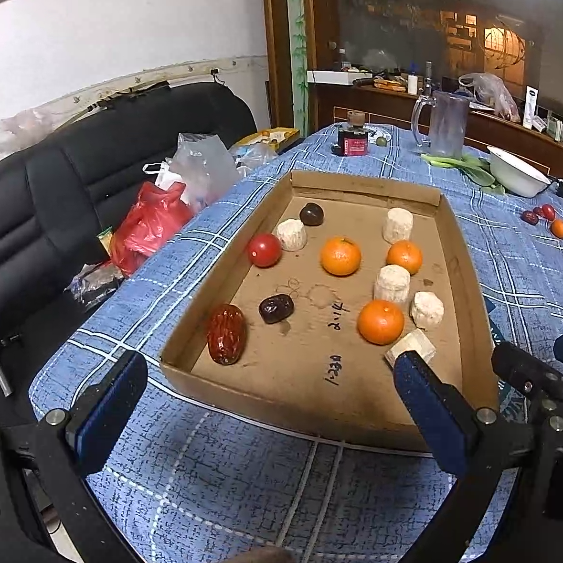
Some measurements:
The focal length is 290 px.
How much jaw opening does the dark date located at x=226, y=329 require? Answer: Approx. 2.7 centimetres
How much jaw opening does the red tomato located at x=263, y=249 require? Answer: Approx. 3.1 centimetres
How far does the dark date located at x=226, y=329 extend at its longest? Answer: Approx. 4.3 centimetres
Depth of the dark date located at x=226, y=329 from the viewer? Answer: Approx. 19.1 centimetres
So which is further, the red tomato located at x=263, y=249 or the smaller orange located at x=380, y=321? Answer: The red tomato
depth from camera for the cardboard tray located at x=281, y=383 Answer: Approx. 18.2 centimetres
